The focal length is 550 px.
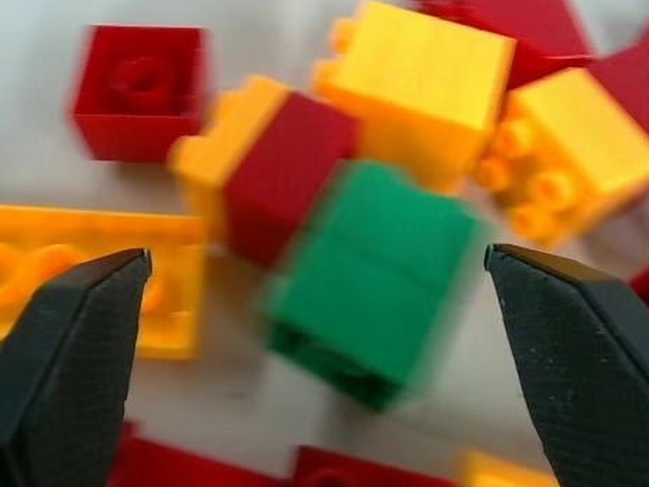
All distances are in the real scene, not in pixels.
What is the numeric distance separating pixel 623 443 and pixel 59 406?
0.07 m

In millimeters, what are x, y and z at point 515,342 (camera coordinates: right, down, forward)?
(32, 16, 94)

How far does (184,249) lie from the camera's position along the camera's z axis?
122 mm

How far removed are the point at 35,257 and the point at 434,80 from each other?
9.7 cm

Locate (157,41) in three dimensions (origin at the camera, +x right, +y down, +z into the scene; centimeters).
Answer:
(-4.2, -5.1, 13.5)

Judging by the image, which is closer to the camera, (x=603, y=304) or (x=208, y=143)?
(x=603, y=304)

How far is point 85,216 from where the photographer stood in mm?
117

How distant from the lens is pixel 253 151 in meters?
0.12

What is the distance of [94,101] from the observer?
0.419 feet

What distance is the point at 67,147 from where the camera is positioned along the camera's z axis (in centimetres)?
14.1

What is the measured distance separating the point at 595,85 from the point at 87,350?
128 millimetres

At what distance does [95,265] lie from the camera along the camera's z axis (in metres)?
0.09

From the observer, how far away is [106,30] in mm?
131

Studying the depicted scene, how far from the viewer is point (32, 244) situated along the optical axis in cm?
11.9

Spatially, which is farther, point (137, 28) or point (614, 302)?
point (137, 28)

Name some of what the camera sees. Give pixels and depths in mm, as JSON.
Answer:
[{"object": "green block", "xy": [371, 282], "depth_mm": 103}]

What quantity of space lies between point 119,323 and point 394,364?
4.6cm
